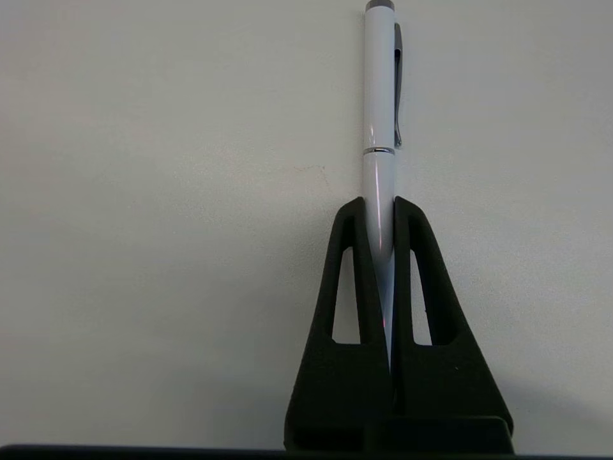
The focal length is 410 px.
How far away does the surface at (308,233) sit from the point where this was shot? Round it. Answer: 12cm
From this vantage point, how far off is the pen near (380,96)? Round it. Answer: 13cm
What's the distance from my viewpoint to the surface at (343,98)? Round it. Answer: 13cm
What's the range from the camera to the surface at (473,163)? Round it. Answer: 12cm
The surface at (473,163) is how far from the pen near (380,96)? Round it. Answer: 4cm
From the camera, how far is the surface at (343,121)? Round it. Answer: 13cm
